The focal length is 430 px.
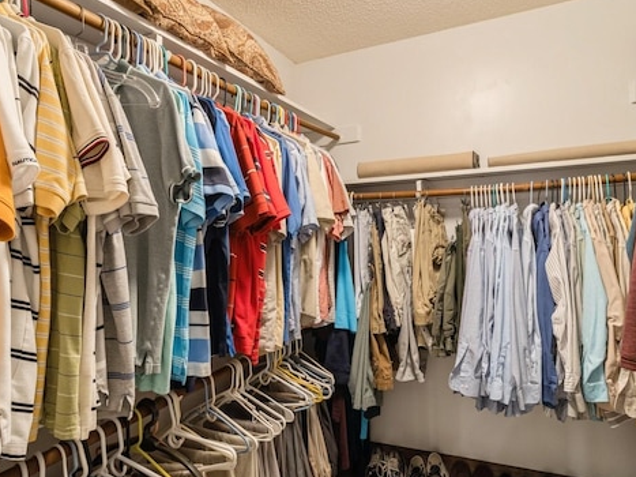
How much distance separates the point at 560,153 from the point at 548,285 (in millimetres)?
613

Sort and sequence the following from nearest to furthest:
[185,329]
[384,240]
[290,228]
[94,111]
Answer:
[94,111] → [185,329] → [290,228] → [384,240]

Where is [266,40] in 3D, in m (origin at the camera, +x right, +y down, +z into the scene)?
(-0.28, -1.10, 2.47)

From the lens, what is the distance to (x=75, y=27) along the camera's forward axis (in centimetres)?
118

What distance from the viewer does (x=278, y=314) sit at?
4.76 ft

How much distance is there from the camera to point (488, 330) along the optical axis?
5.86 feet

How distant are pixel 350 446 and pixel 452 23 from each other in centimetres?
230

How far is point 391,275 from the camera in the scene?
80.5 inches

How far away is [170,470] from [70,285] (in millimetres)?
670

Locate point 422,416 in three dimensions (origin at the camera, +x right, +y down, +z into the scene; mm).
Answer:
(578, 977, 2333)

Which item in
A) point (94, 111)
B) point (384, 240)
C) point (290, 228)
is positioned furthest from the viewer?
point (384, 240)

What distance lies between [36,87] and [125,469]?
961 millimetres

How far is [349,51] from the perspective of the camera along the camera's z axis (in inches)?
101

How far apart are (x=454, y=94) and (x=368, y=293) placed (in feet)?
3.76

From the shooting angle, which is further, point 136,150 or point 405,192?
point 405,192

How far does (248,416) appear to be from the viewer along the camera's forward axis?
161cm

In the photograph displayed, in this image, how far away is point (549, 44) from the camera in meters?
2.09

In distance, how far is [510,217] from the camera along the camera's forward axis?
6.09ft

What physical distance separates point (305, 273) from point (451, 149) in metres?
1.15

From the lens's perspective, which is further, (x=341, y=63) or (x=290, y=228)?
(x=341, y=63)

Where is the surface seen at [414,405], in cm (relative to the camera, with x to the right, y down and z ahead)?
(54, 92, 235)

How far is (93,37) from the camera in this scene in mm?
1242

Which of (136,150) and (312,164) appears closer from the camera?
(136,150)
